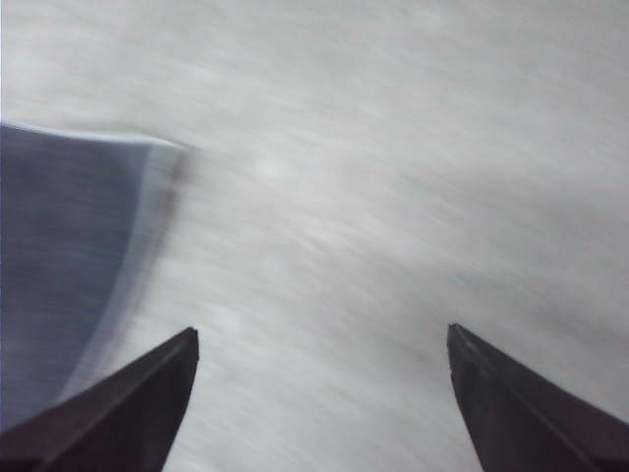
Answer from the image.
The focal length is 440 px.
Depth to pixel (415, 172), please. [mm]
About 298 millimeters.

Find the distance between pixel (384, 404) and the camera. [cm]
About 24.3 centimeters.

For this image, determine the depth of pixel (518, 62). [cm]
About 31.1 centimeters.

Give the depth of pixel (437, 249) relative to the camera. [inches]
About 10.7 inches.

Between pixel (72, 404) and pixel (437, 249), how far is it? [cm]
About 22.3 centimeters.

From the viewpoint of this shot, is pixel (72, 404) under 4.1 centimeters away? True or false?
False.

